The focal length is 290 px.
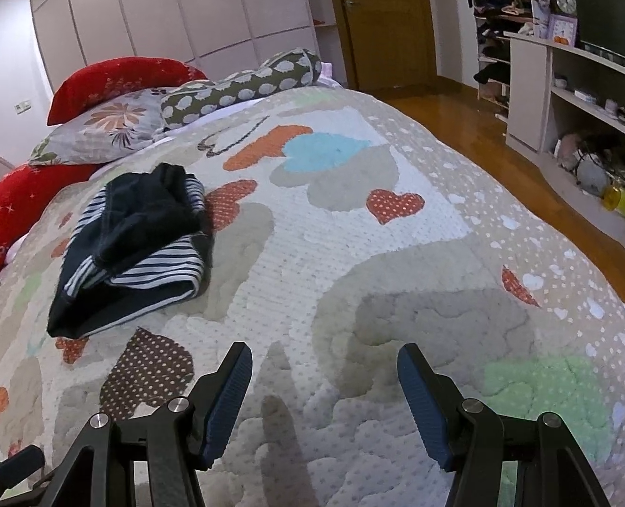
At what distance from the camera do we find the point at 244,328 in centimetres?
15.7

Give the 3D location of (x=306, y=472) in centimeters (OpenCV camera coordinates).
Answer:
(-0.3, 9.0, 9.5)

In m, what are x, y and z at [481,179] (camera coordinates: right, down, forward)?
(0.160, -0.074, 0.237)

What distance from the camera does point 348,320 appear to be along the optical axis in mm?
147

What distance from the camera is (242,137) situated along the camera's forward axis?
1.305ft

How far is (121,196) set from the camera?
22.4cm

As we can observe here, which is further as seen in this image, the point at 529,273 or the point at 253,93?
the point at 253,93

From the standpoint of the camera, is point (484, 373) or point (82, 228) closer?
point (484, 373)

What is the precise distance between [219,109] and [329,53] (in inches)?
87.37

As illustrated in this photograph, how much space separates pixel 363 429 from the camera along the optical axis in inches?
4.14

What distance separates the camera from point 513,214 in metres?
0.191

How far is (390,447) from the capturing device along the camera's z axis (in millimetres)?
97

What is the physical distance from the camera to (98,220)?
0.209m

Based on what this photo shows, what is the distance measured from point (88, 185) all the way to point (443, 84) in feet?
9.970

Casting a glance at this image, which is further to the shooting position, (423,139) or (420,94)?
(420,94)

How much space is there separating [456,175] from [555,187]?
4.022ft

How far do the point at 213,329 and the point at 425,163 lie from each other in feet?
0.757
